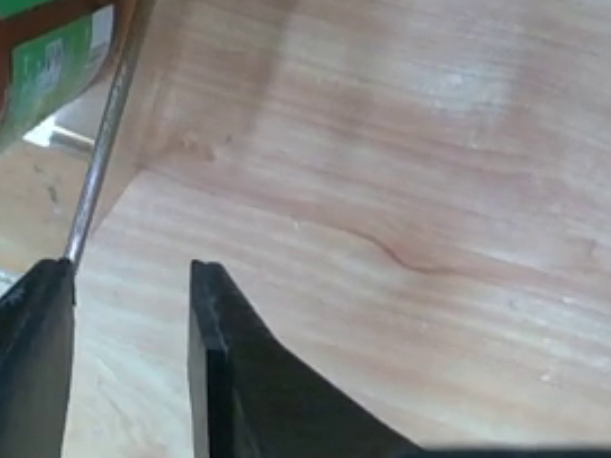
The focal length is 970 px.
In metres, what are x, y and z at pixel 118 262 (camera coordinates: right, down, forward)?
(-0.050, 0.009, 0.256)

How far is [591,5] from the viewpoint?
22.4 centimetres

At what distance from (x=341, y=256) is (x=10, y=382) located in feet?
0.53

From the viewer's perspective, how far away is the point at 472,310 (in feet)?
0.83

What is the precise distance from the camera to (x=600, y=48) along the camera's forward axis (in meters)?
0.23

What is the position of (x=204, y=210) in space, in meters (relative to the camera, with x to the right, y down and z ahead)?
(-0.027, -0.005, 0.249)

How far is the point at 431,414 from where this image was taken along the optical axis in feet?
0.86

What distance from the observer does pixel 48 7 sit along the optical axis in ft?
0.56

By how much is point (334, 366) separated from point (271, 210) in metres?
0.04

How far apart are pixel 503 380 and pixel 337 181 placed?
0.07 metres

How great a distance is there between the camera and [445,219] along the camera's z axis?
244 mm

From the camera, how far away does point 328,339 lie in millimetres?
258

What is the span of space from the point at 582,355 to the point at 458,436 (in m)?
0.04

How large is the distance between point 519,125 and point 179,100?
81 millimetres

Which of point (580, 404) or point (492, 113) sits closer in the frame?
point (492, 113)

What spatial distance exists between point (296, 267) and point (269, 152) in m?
0.03

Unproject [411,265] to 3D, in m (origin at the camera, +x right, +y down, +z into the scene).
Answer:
(0.025, 0.009, 0.249)

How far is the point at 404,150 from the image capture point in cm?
23.9

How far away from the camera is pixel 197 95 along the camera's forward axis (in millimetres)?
239
